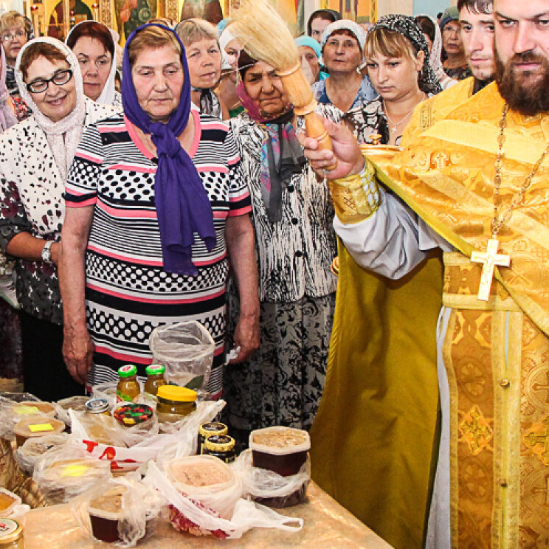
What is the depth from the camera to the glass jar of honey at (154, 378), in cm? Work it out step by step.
Edges: (159, 363), (154, 396)
True size parallel to the image plane ≈ 8.6 cm
Size in the image = √((159 − 154)² + (396 − 363)²) = 33 px
Focal length ≈ 970 px
Distance from the camera = focal length × true size ÷ size in the image = 970 × 8.6 ÷ 33 = 252.8 cm
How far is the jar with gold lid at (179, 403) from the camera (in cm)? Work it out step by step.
Edges: (156, 398), (197, 398)
True size parallel to the image plane ≈ 10.2 cm
Size in the image = 197 − 156 = 41 px
Distance from the camera = focal length × true size ÷ size in the image = 970 × 10.2 ÷ 41 = 241.3 cm
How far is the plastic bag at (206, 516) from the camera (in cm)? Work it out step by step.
Edges: (153, 462), (281, 530)
True size parallel to the image plane ≈ 28.8 cm
Size in the image = √((281 − 153)² + (530 − 462)²) = 145 px
Distance from the camera = focal length × true size ÷ size in the image = 970 × 28.8 ÷ 145 = 192.7 cm
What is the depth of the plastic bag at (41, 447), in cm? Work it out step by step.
Edges: (24, 471), (65, 432)
True size parallel to the image plane ≈ 14.2 cm
Size in the image = √((65 − 24)² + (471 − 432)²) = 57 px
Distance from the camera = focal length × true size ÷ size in the image = 970 × 14.2 ÷ 57 = 241.6 cm
